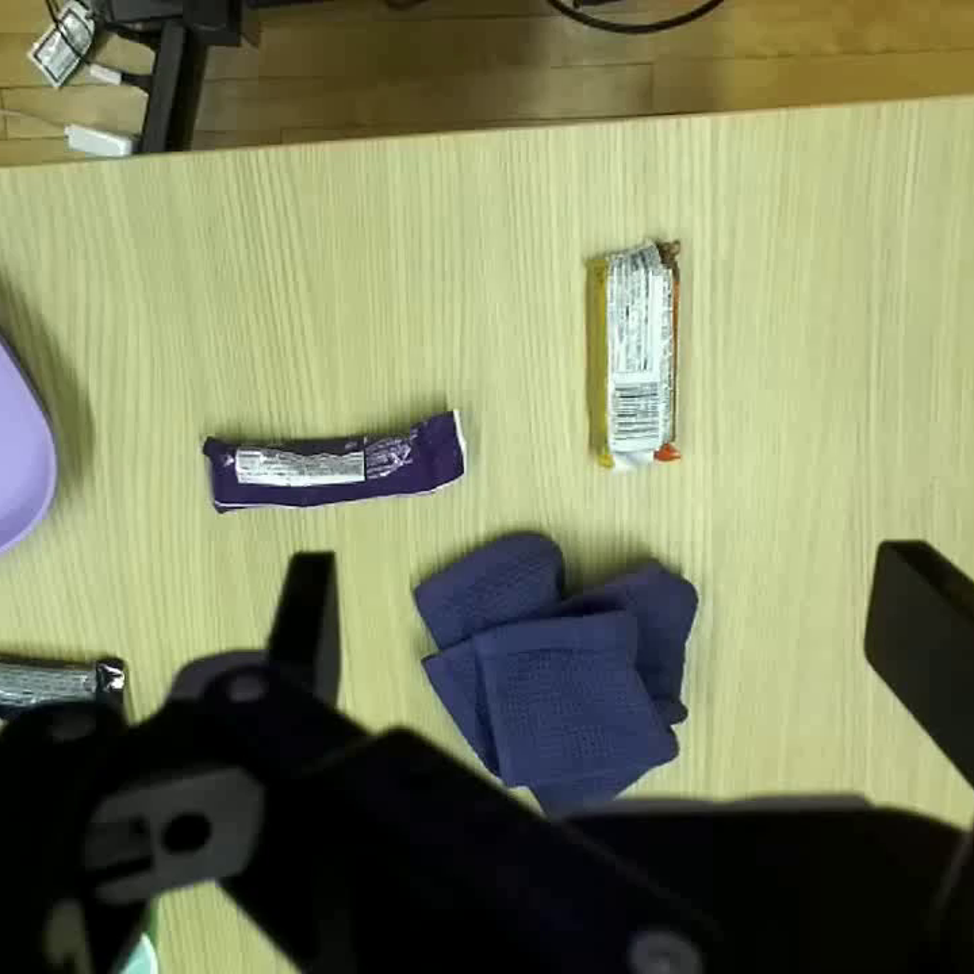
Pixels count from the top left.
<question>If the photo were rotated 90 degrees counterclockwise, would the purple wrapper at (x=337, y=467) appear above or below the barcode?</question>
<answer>below</answer>
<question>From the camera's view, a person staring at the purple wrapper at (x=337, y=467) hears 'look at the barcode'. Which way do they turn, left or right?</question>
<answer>right</answer>
